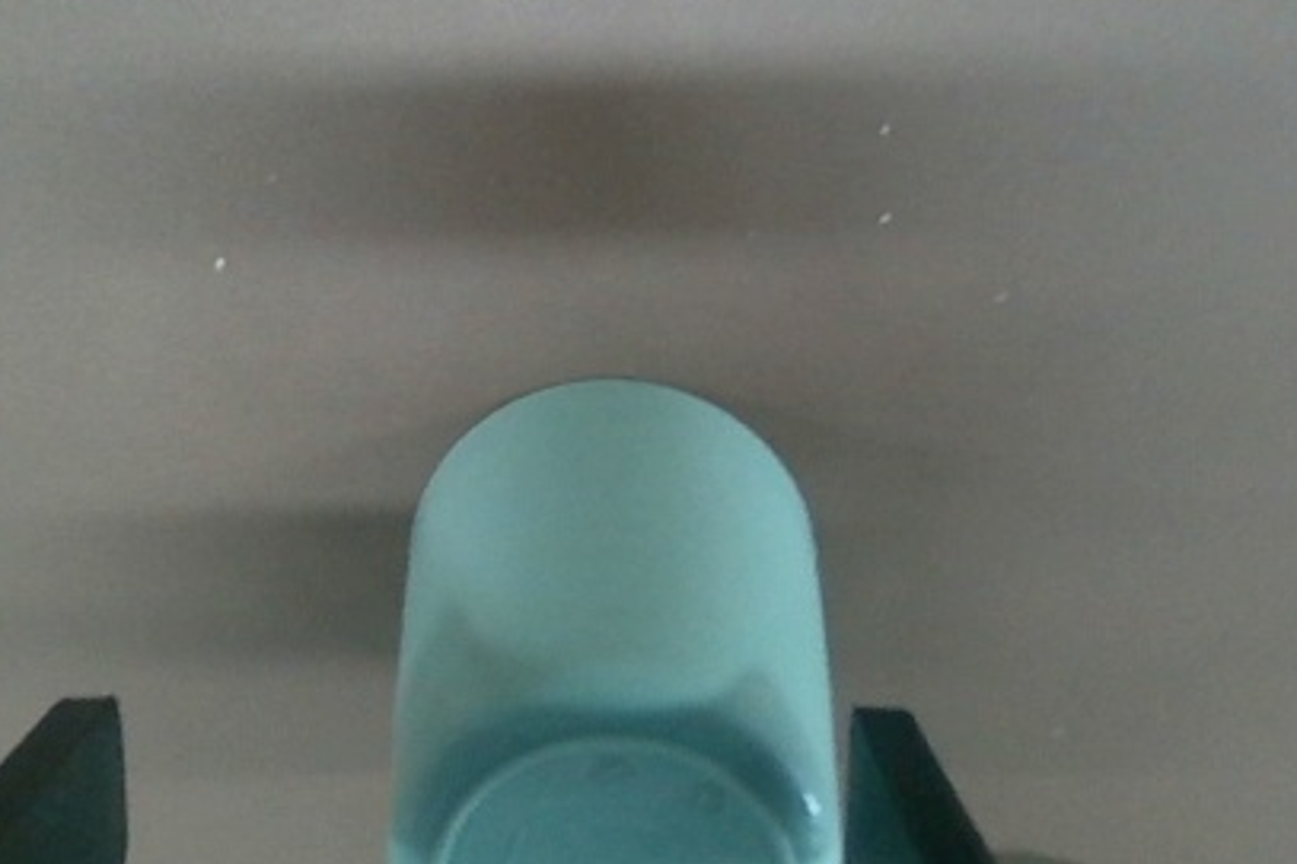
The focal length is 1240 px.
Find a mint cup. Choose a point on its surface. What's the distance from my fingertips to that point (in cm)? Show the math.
Where the fingertips would meet: pixel (497, 737), depth ≈ 16.4 cm
Mint cup: pixel (616, 792), depth ≈ 14.4 cm
Ahead = object depth − fingertip depth = 14.4 − 16.4 = -2.0 cm
Right of the fingertips ≈ 1.5 cm
Down from the fingertips ≈ -0.1 cm
Distance = √(ahead² + right² + down²) = √((-2.0)² + 1.5² + (-0.1)²) = 2.5 cm
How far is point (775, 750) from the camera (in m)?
0.15
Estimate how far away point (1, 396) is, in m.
0.23
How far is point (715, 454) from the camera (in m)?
0.21
